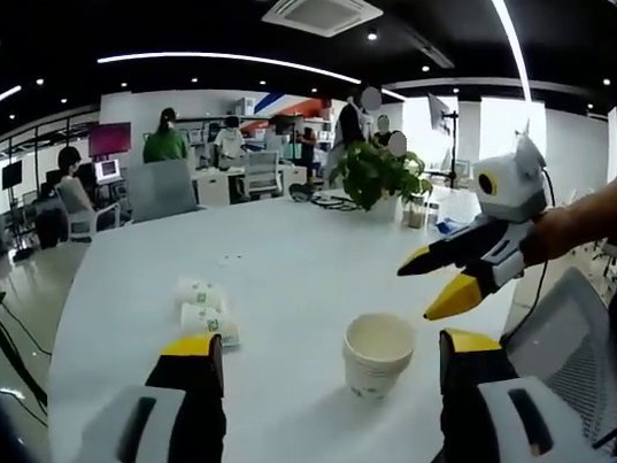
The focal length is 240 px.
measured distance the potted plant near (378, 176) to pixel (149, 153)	7.3 feet
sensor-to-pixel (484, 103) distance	13.1 feet
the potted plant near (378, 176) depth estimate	2.6 feet
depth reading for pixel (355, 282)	1.7 feet
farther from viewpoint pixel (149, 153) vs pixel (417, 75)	Pixel (417, 75)
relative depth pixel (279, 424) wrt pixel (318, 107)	-20.0 feet
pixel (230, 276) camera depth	1.8 feet
